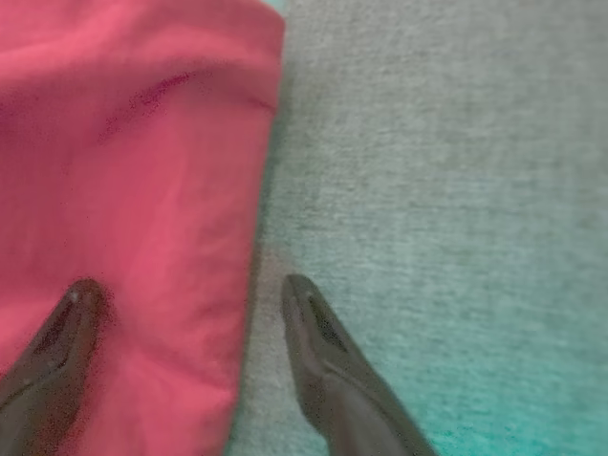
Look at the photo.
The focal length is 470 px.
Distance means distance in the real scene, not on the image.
Now find how far the spot at pixel (435, 212) is from the spot at pixel (421, 143). Answer: 1.6 cm
the depth at the spot at pixel (324, 128)? Answer: 11.4 cm
How far into the scene is the spot at pixel (417, 182), counting from the camera? Answer: 10.6 cm
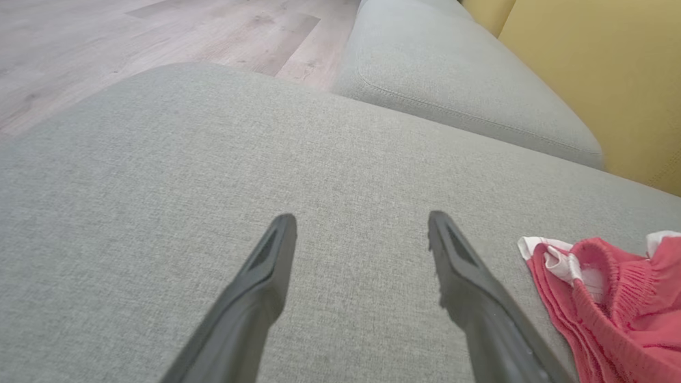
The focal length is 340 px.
Now find how far the garment at pixel (641, 323) is from the yellow backrest at pixel (662, 76). Answer: 68.4 cm
the depth at the yellow backrest at pixel (662, 76)? Answer: 59.4 cm
How far into the scene is the spot at pixel (284, 154), counting from the camera? Answer: 28.8 cm
